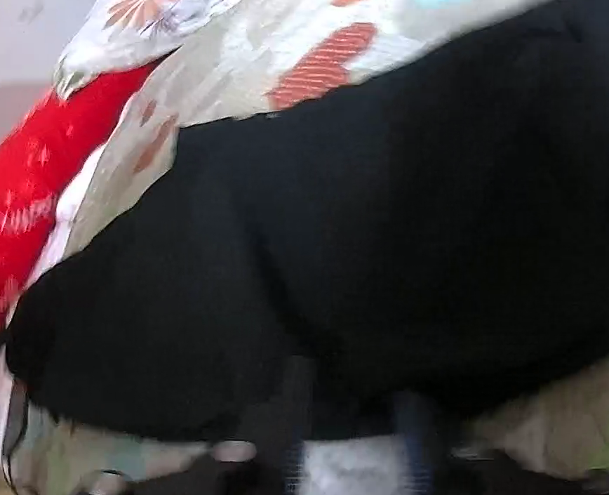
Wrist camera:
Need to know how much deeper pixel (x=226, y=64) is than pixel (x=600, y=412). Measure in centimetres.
approx. 37.3 centimeters
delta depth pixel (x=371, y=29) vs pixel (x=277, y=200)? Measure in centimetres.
approx. 5.0 centimeters
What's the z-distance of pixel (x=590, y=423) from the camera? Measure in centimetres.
approx. 8.9 centimeters
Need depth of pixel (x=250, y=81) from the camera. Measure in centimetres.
approx. 34.7 centimeters
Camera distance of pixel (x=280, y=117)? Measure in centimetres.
approx. 23.8 centimeters
